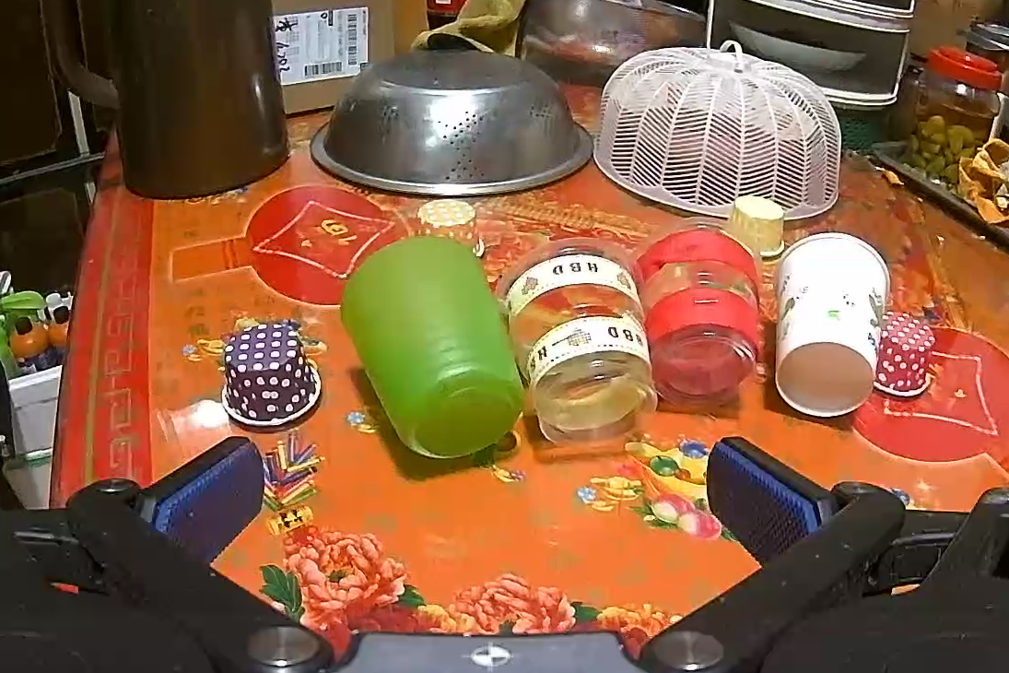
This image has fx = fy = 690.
Does moving the white paper cup at (829, 278) rightward, as the camera sees it, eat into the gap between it and the brown jug?
=> No
In 'the metal colander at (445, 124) is ___ the camera than the white paper cup at (829, 278)', which phrase, closer to or farther from, would make the sentence wrong?
=> Closer to
Which is nearer to bumping into the top border of the picture: the brown jug or the green cup at (419, 312)?
=> The brown jug
If the brown jug's image x-coordinate (increasing rightward) were mistakenly reported using the white paper cup at (829, 278)'s, would the value be too large or too small?
=> Too large
With a single light equally far from each, which of the brown jug or the white paper cup at (829, 278) would shade a tinier patch of the surface behind it?
=> The white paper cup
After a quarter turn clockwise of the image, which of the white paper cup at (829, 278) or the metal colander lies closer to the right edge?
=> The metal colander
